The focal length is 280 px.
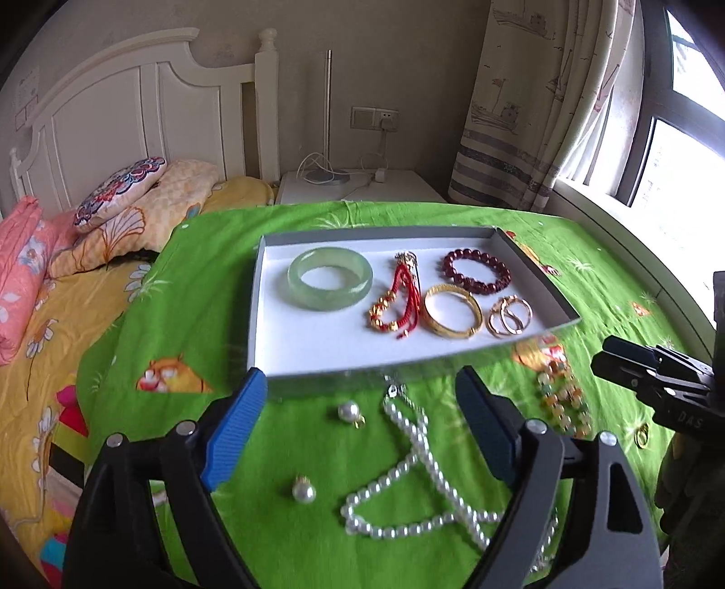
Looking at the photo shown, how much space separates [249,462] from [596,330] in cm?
36.6

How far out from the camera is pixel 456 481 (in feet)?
0.464

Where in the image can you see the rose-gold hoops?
(509, 316)

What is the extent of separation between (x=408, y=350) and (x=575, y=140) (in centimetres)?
64.5

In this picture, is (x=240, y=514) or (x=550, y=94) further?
(x=550, y=94)

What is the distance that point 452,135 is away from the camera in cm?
94.7

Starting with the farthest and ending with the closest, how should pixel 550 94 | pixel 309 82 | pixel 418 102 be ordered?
pixel 418 102 → pixel 309 82 → pixel 550 94

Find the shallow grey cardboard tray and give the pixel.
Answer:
(261,299)

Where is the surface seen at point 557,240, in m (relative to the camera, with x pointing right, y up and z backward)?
(0.351, 0.104, -0.402)

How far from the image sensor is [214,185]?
0.816 m

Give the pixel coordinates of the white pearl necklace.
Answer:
(408, 490)

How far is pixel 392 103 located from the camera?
83.9cm

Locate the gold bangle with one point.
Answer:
(450, 310)

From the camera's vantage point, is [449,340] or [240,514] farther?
[449,340]

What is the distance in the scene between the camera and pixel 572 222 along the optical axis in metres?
0.489

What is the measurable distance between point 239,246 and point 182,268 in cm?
7.6

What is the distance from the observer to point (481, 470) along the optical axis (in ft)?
0.480

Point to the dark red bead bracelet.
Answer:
(477, 271)

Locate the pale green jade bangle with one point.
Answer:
[330, 278]

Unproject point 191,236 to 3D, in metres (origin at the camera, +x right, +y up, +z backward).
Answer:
(-0.231, 0.084, -0.324)

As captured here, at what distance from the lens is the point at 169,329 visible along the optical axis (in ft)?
0.688

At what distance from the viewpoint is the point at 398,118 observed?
882 millimetres

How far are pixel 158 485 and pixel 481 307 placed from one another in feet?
1.017
